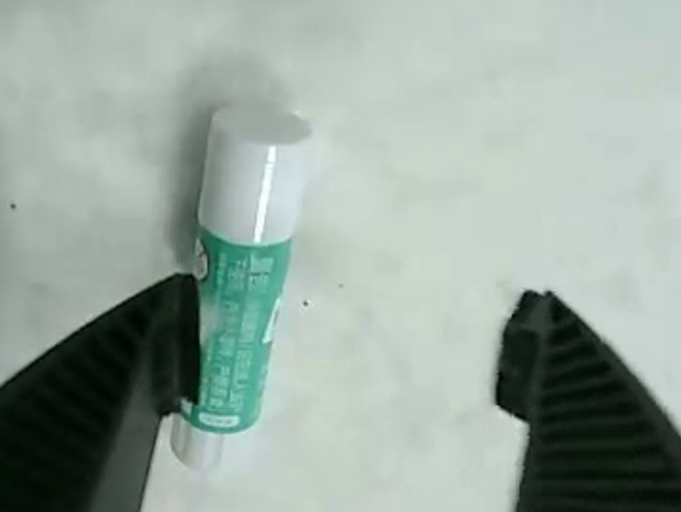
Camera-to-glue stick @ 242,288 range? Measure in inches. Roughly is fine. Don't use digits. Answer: seven inches
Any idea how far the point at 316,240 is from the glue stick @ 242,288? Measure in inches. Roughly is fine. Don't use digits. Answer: one inch
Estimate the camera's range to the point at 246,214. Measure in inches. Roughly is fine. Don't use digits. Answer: six inches
